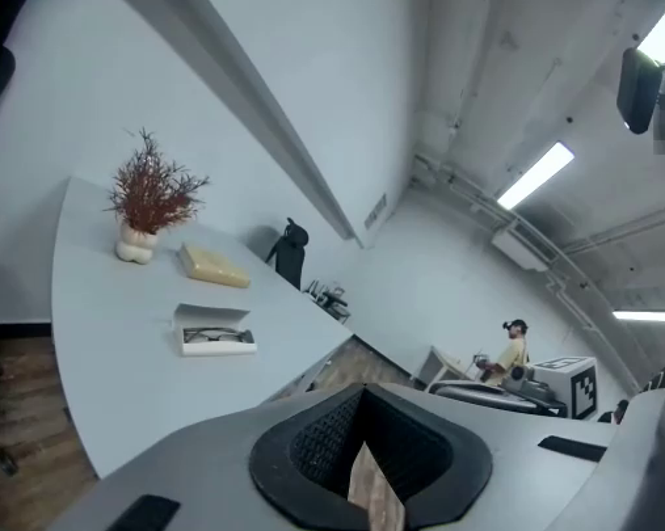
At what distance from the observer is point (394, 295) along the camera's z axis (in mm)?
3375

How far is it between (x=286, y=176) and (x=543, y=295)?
4572 millimetres

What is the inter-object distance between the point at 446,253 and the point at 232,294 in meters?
3.55

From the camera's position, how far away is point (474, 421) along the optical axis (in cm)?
4.6

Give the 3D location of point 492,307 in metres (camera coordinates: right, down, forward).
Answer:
(2.836, 0.707, 2.789)

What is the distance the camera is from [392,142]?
2040 mm

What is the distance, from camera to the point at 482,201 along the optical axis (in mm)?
2621

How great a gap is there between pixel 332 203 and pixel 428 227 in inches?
85.12

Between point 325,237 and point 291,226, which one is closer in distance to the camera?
point 291,226

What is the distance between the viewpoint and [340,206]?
2023 millimetres

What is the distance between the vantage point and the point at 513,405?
0.346ft

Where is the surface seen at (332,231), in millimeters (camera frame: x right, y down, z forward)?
(-3, -447, 2580)

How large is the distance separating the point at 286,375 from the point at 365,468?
4.367ft

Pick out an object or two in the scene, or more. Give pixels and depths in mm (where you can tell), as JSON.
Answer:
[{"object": "flat yellowish box", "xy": [213, 266], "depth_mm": 592}, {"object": "case", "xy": [213, 334], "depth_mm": 352}, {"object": "pot", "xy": [135, 247]}]

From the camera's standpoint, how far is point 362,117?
4.648 feet

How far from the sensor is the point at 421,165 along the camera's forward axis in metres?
2.98

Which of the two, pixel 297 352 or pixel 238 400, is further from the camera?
pixel 297 352

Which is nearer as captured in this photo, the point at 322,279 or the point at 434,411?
the point at 434,411
